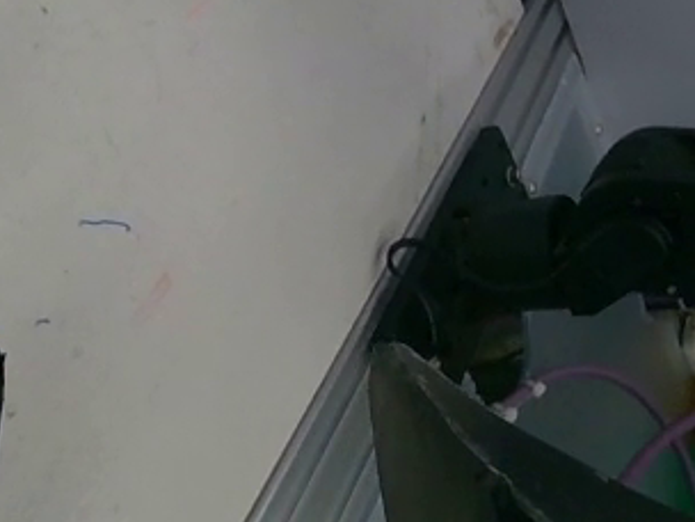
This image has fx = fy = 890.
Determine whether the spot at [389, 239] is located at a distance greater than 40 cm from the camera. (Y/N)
Y

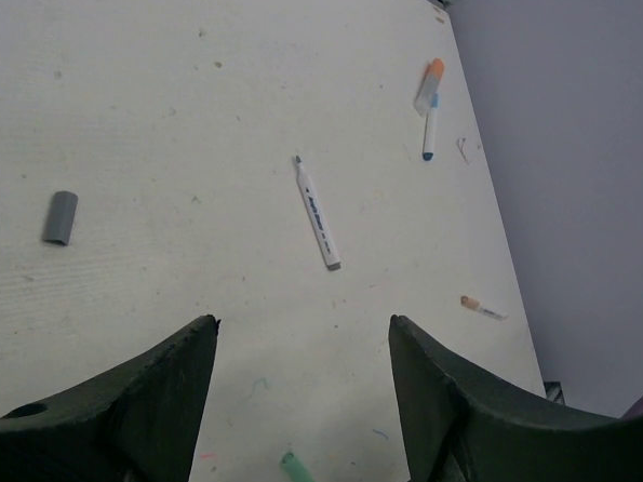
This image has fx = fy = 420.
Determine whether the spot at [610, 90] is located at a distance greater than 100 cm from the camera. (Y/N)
N

